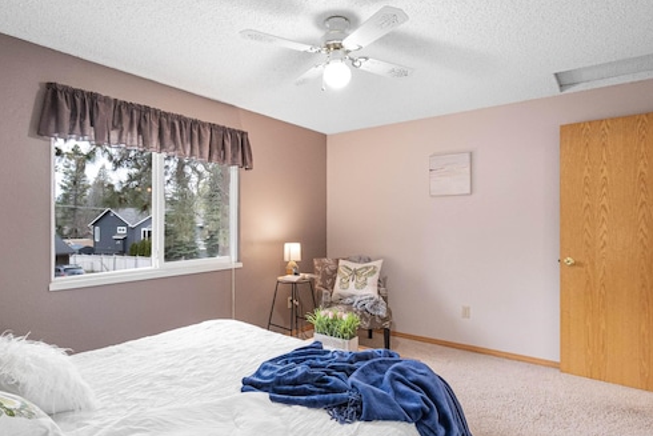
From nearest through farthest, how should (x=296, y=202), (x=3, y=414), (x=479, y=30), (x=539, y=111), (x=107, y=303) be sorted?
(x=3, y=414), (x=479, y=30), (x=107, y=303), (x=539, y=111), (x=296, y=202)

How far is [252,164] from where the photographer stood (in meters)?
4.03

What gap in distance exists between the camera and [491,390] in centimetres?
301

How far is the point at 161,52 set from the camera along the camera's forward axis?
2.68 metres

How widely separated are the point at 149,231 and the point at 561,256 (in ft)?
11.7

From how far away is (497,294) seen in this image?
3.78 meters

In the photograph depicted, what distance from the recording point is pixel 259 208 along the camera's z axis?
4.15m

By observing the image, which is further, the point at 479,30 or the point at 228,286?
the point at 228,286

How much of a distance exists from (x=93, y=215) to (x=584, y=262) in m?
3.98

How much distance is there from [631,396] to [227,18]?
3.84 meters

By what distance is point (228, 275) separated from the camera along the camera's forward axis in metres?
3.82

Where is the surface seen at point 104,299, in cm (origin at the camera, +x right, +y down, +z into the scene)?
(-164, 60, 294)

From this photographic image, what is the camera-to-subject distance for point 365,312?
3.80 meters

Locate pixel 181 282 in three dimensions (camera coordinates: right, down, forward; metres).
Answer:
(-1.26, 0.56, 3.44)

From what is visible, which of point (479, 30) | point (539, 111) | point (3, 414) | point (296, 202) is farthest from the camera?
point (296, 202)

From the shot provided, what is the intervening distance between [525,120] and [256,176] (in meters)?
2.73

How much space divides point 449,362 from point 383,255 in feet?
4.59

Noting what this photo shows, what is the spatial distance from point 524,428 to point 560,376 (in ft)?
3.52

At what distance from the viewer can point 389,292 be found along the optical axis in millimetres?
4507

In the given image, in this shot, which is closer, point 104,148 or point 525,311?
point 104,148

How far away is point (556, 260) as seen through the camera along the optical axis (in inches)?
136

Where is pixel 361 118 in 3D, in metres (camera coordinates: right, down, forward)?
(0.40, -1.11, 4.28)

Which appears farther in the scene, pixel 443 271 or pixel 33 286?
pixel 443 271
